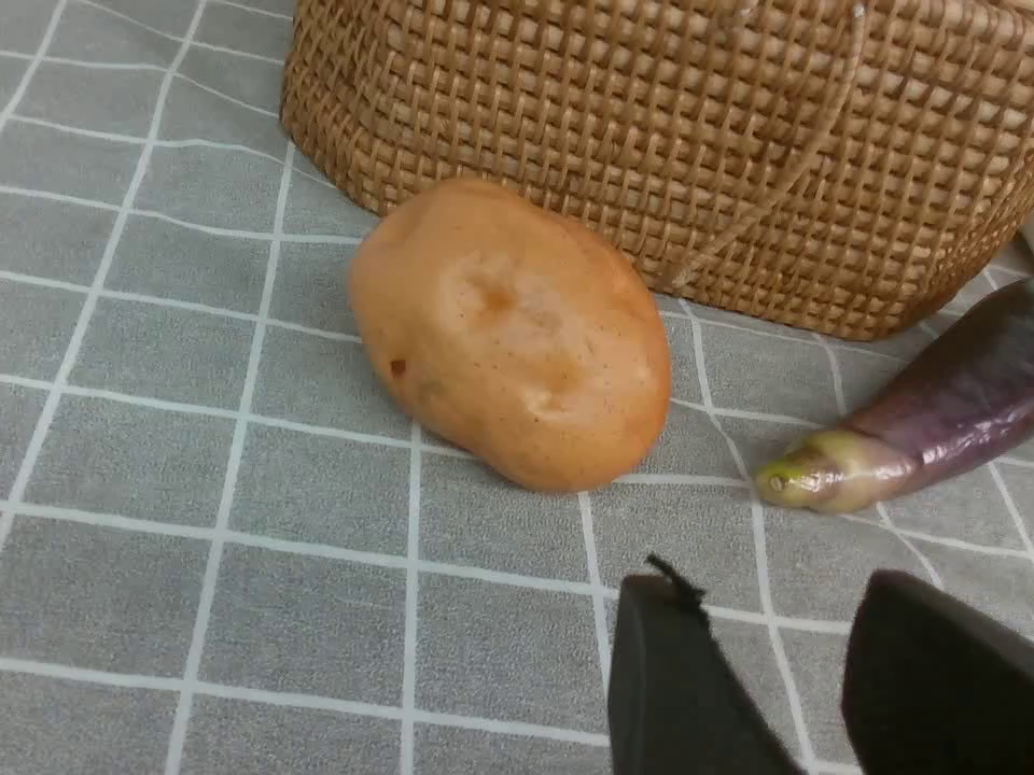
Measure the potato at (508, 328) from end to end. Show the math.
Real size ≈ 9.3 cm
Edges: (365, 240), (664, 425)
Size in the image = sqrt((664 - 365)^2 + (425 - 240)^2) = 352 px
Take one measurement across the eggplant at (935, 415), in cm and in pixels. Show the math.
Real size ≈ 3.6 cm
Edges: (901, 370), (975, 467)
Size in the image = sqrt((975 - 901)^2 + (467 - 370)^2) = 122 px
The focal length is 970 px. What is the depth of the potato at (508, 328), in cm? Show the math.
Distance from the camera = focal length * real size / size in the image = 970 * 9.3 / 352 = 25.6 cm
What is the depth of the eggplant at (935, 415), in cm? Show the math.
Distance from the camera = focal length * real size / size in the image = 970 * 3.6 / 122 = 28.6 cm
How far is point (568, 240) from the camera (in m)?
0.251
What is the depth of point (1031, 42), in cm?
26.1
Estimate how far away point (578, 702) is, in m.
0.233
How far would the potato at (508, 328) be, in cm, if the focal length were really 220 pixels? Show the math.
Distance from the camera = focal length * real size / size in the image = 220 * 9.3 / 352 = 5.8 cm
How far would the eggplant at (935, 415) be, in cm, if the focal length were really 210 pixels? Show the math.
Distance from the camera = focal length * real size / size in the image = 210 * 3.6 / 122 = 6.2 cm
